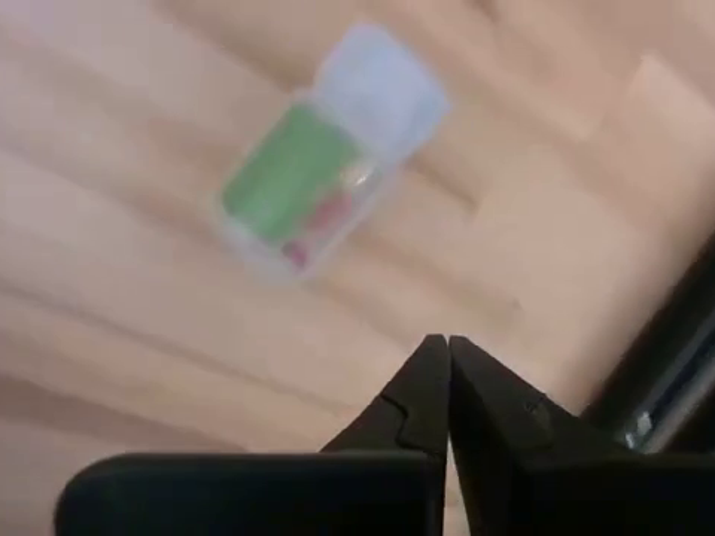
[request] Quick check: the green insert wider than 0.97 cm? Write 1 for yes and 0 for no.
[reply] 1
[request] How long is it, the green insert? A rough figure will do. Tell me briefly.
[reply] That's around 4 cm.
